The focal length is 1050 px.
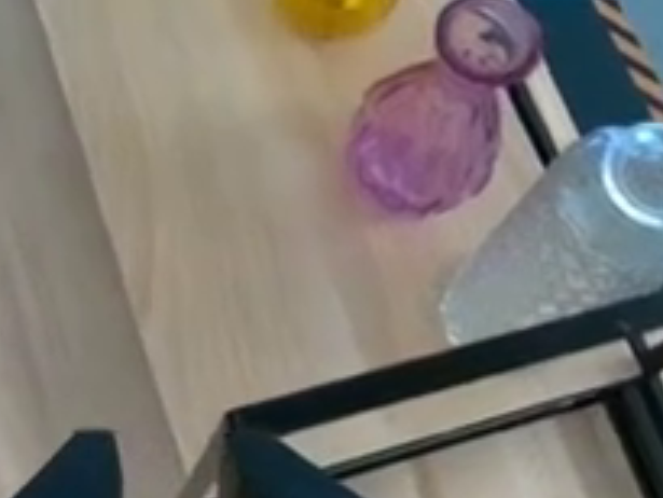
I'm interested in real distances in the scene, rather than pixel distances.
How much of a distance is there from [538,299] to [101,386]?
19.3cm

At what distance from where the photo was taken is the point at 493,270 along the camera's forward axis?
0.42 m

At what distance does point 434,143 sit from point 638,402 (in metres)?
0.16

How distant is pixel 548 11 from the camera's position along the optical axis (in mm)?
1671

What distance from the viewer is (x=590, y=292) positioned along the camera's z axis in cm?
37.9

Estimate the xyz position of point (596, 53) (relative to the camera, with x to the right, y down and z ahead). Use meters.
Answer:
(0.364, -0.280, 1.659)

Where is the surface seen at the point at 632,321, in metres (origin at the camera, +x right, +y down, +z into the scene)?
(0.083, 0.022, 0.331)

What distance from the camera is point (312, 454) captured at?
0.44m

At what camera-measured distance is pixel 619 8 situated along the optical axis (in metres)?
1.71

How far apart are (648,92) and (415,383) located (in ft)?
4.68

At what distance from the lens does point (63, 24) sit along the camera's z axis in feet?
1.59

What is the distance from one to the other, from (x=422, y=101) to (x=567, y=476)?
0.19 meters

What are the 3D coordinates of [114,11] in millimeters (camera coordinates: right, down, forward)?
(-103, -113, 493)

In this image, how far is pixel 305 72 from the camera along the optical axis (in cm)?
50.1

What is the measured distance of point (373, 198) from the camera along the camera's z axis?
0.46 metres

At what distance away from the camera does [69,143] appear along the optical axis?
51.1 cm

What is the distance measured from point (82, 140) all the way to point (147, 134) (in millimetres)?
29
